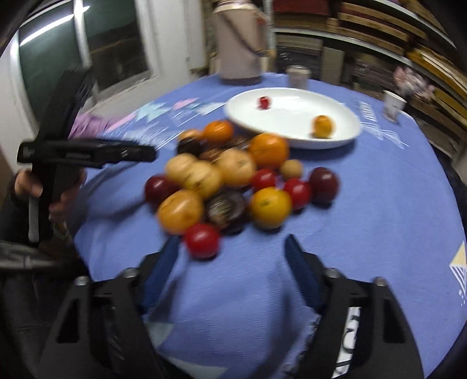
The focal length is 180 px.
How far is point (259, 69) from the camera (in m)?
0.524
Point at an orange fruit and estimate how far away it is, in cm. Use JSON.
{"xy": [268, 149], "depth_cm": 19.7}
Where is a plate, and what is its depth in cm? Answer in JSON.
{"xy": [292, 112], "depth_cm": 33.5}
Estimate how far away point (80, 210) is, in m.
0.198
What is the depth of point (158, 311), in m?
0.115
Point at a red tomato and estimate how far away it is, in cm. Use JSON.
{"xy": [299, 190], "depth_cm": 16.3}
